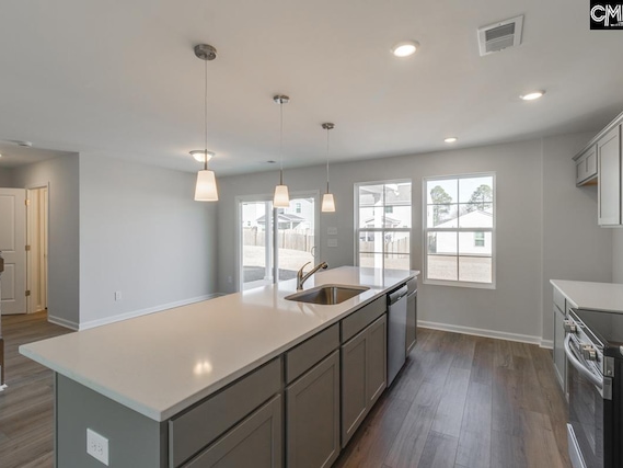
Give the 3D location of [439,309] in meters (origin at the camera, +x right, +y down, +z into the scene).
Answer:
(1.80, 1.07, 4.55)

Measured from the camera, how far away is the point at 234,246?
6391 millimetres

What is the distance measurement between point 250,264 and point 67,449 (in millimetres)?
5166

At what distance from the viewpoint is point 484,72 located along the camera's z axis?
90.9 inches

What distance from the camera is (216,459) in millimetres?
1054

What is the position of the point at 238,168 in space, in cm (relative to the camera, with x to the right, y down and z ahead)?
(-135, -120, 571)

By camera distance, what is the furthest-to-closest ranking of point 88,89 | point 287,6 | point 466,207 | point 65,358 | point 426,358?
point 466,207
point 426,358
point 88,89
point 287,6
point 65,358

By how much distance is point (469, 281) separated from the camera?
4398 mm

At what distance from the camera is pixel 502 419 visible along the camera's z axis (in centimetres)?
247

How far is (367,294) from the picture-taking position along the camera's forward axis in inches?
96.6

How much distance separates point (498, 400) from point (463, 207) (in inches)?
98.5

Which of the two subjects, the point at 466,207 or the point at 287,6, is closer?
the point at 287,6

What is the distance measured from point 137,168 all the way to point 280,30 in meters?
4.31

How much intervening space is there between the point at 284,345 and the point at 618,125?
9.62 feet

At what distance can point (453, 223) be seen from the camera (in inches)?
177

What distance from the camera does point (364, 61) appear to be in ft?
6.93

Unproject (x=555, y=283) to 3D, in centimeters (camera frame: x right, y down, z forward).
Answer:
(223, 45, 301)

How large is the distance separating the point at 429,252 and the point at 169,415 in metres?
4.30

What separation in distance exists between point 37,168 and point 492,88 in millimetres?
6424

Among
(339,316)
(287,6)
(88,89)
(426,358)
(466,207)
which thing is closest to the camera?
(287,6)

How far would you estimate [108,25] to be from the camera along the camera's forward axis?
166 cm

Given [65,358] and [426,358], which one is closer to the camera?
[65,358]
